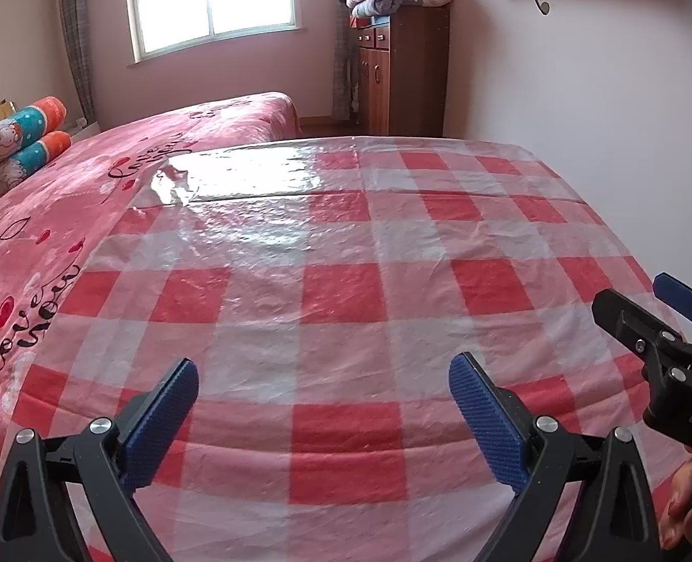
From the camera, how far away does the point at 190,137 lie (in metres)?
0.824

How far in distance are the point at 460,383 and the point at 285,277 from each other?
0.157 m

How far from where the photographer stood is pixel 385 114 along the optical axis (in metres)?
1.481

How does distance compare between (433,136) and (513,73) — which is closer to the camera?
(513,73)

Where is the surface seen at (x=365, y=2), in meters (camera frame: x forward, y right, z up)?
(1.075, 0.126, 1.347)

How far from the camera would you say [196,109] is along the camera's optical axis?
51.02 inches

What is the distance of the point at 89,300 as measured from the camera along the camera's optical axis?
0.206m

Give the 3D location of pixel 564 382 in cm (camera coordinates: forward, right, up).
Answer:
(16.0, 14.3, -6.6)

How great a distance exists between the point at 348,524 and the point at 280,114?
1.303 meters

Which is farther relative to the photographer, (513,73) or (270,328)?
(513,73)

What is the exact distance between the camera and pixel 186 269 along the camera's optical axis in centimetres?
23.5

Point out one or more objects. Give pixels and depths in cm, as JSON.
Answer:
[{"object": "red-and-white checked plastic cloth", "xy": [328, 264], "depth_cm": 23.8}, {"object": "wooden cabinet", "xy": [405, 75], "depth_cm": 127.0}, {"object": "pink cover", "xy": [88, 203], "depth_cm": 56.5}]

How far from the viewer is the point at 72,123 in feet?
5.342

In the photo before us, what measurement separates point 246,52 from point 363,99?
104.2 cm

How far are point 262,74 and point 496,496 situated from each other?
2.694m

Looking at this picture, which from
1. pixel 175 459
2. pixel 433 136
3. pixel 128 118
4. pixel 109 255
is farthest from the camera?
pixel 128 118

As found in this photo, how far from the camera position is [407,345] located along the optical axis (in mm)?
187

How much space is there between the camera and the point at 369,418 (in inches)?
6.07
